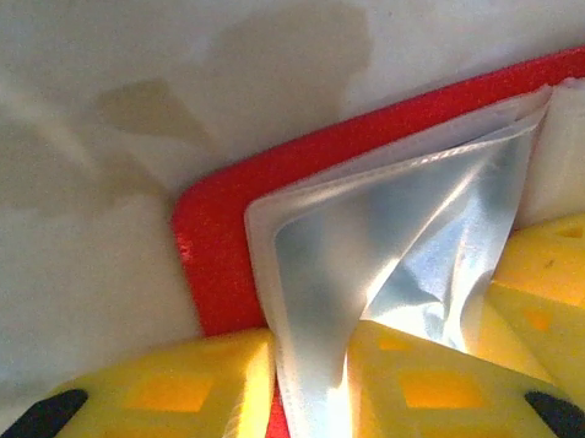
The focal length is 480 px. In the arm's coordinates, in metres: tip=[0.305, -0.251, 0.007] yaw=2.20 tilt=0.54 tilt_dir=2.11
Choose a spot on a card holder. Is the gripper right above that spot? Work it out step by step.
Card holder: pixel (211, 249)
Where the gripper would land: (303, 342)
Gap right in the picture ≈ -0.017 m
Gap up in the picture ≈ 0.031 m
Picture right, in the arm's axes = (cos(yaw), sin(yaw)) = (cos(2.20), sin(2.20)) = (-0.589, 0.808)
Picture up, in the arm's axes = (-sin(yaw), cos(yaw)) = (-0.808, -0.589)
Move = gap right × picture right + gap up × picture up = -0.017 × (-0.589, 0.808) + 0.031 × (-0.808, -0.589) = (-0.015, -0.032) m
New position = tip + move = (0.305, -0.251) + (-0.015, -0.032) = (0.290, -0.283) m
Distance to move = √((-0.015)² + (-0.032)²) = 0.035 m
Lined up (within 0.02 m)? 0.035 ≥ 0.02, so no
